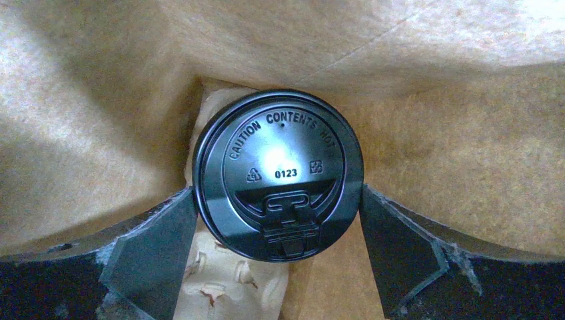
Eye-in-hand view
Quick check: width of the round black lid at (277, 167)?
I'd say 79 millimetres.
